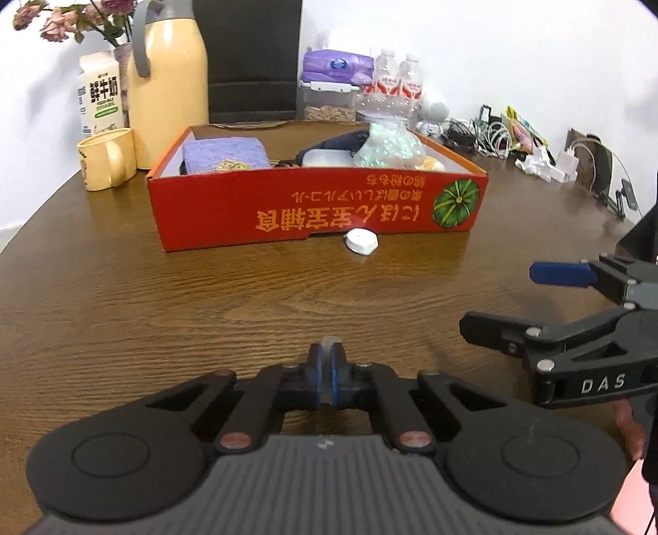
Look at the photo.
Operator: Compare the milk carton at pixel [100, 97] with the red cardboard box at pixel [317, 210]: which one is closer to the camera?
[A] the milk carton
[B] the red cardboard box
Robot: B
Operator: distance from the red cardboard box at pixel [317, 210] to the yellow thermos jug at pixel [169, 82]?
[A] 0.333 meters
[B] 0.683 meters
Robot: A
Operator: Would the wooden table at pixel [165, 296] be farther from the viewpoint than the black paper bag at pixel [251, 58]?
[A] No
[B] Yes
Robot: A
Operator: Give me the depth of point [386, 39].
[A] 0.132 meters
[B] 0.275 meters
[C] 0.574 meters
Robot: C
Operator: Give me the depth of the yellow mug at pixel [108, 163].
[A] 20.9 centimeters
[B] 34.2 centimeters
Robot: B
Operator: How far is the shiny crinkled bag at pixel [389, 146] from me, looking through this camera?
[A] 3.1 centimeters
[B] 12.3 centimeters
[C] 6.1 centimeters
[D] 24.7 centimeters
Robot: D
